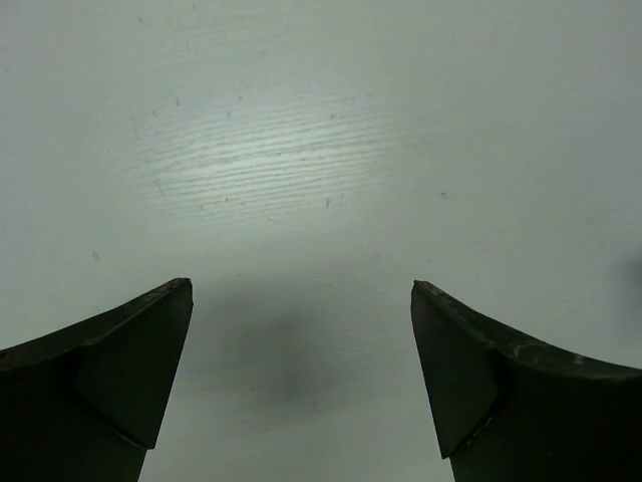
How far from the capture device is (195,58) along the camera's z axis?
0.27m

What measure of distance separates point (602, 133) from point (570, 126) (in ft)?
0.10

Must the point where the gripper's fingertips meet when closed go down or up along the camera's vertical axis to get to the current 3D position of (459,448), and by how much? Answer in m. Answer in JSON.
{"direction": "down", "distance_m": 0.035}

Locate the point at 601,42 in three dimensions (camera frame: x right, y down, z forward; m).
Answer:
(0.229, -0.161, 0.311)

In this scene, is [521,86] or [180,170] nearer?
[180,170]

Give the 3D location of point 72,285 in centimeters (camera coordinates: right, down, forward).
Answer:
(-16.6, 2.8, 26.9)

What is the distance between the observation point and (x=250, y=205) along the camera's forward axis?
28.2cm

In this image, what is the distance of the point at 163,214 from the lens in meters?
0.27

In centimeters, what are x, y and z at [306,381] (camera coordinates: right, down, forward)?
(-0.5, 10.2, 29.5)

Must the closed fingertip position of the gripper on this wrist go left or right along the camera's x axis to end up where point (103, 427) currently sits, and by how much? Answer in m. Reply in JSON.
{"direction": "left", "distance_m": 0.044}

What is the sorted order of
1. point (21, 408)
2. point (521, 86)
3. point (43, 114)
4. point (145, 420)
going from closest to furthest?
point (21, 408)
point (145, 420)
point (43, 114)
point (521, 86)

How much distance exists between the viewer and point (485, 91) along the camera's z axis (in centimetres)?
30.0

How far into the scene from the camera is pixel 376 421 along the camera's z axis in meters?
0.30

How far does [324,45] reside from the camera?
28.2 centimetres

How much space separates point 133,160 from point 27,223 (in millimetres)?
82

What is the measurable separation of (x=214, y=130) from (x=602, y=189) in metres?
0.31

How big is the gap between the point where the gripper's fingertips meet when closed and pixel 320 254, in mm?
142

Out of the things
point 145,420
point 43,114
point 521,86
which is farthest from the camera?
point 521,86

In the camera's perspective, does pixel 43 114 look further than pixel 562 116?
No

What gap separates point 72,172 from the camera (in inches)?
10.42

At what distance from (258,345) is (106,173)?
161 millimetres

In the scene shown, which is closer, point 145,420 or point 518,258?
point 145,420

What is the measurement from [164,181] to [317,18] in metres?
0.16

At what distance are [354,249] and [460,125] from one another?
125 mm

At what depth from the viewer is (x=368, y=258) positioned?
296mm

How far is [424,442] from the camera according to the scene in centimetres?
31.1

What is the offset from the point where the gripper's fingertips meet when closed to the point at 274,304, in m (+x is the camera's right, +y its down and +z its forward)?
(-0.023, 0.027, 0.139)
